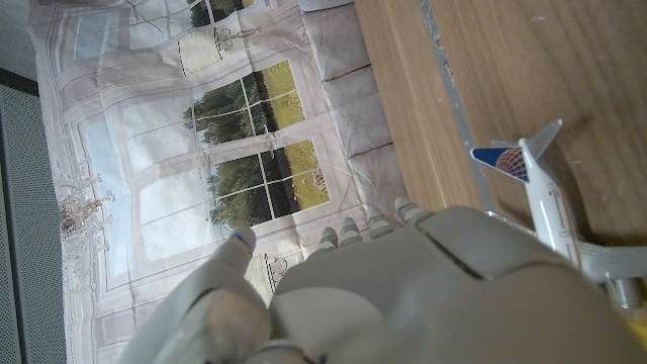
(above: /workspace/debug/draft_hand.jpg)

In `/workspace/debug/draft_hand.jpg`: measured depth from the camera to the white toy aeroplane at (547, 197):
138mm
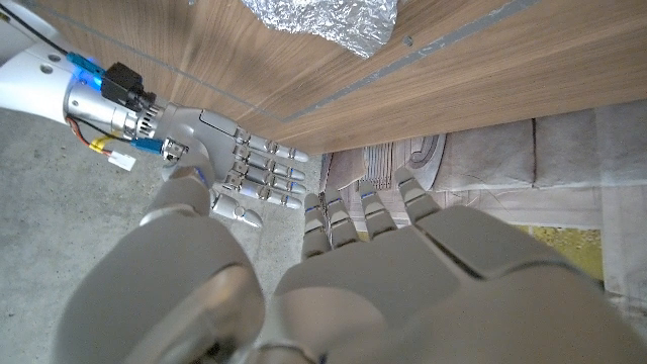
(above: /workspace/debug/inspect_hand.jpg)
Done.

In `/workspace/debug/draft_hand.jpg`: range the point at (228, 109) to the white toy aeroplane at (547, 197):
577mm
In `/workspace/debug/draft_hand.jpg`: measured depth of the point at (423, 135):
336mm
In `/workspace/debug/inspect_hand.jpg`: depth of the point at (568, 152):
374mm
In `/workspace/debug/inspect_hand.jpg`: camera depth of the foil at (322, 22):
295mm
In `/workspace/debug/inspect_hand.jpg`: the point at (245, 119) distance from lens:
691mm
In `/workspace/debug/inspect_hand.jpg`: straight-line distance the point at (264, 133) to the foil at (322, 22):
523mm
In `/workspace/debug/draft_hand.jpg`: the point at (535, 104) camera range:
154mm
